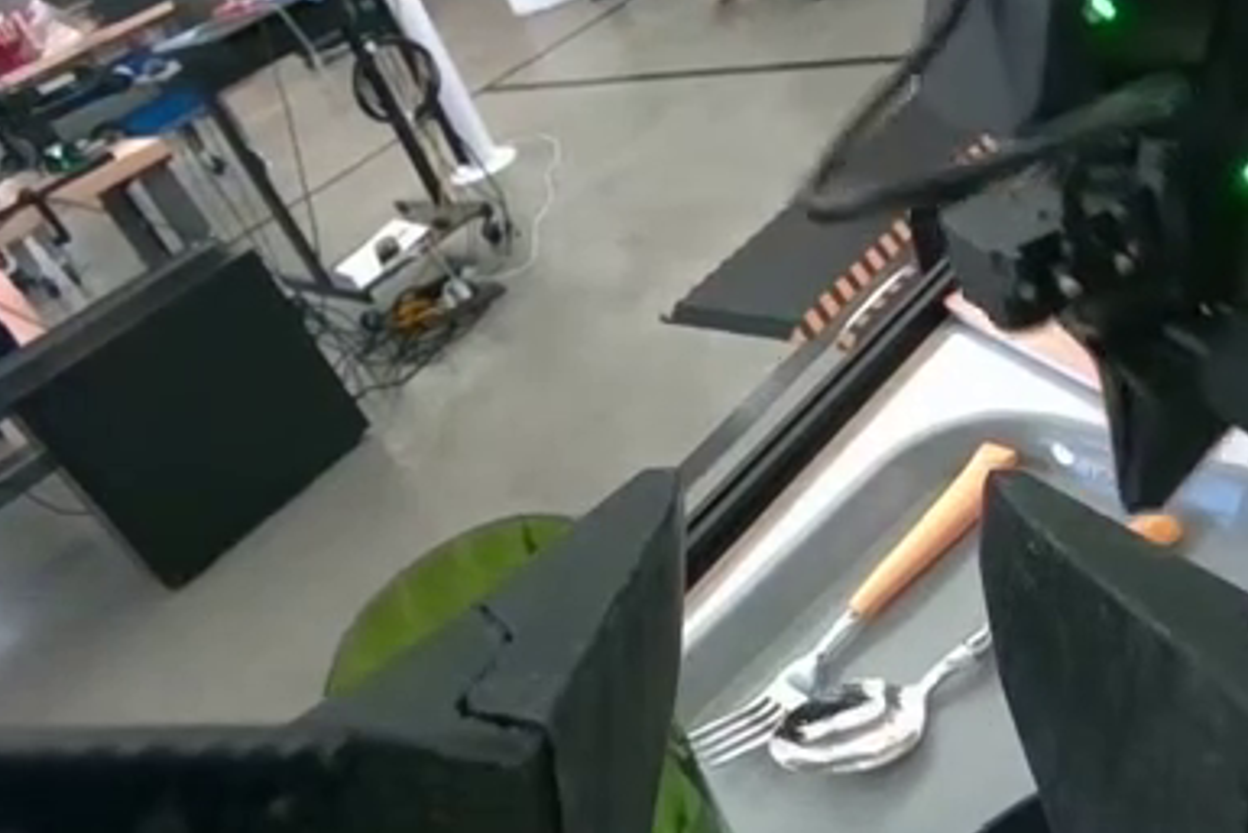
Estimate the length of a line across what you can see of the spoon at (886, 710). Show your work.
True span ≈ 3.4 cm
Opposite edges: (873, 677), (903, 753)
Apparent span = √((903 − 873)² + (753 − 677)²) = 82 px
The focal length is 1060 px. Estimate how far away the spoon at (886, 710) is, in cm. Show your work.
Depth = focal length × true span / apparent span = 1060 × 3.4 / 82 = 44.0 cm
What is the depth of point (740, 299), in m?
2.577
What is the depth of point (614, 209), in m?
3.418
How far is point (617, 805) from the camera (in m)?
0.075
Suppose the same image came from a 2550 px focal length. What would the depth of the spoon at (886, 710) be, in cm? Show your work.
Depth = focal length × true span / apparent span = 2550 × 3.4 / 82 = 105.7 cm
